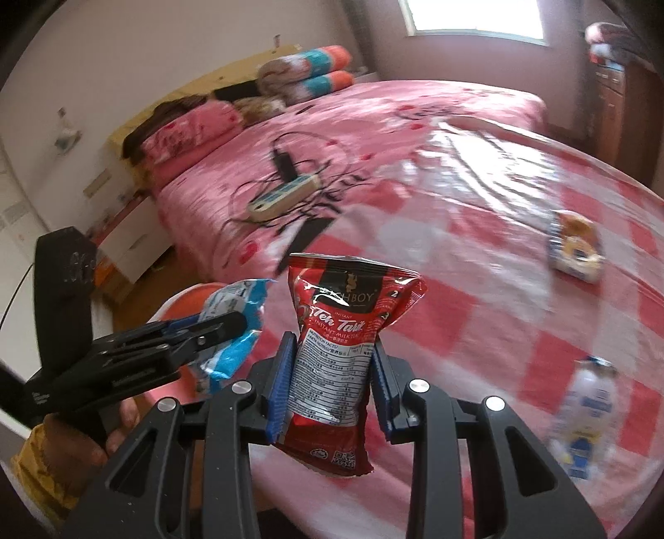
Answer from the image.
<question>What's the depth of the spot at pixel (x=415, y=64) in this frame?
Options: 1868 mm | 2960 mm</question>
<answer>1868 mm</answer>
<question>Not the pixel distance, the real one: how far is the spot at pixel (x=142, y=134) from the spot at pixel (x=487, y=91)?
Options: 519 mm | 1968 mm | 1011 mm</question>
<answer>1968 mm</answer>
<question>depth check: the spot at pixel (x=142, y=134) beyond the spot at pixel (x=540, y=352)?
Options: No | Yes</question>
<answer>Yes</answer>
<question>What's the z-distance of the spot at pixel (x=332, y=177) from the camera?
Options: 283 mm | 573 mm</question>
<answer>573 mm</answer>
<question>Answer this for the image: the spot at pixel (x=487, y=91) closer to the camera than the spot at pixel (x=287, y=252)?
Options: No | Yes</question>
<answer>No</answer>
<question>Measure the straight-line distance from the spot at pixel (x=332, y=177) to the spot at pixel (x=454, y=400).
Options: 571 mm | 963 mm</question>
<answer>571 mm</answer>
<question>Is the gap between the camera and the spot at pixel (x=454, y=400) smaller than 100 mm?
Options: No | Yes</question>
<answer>Yes</answer>
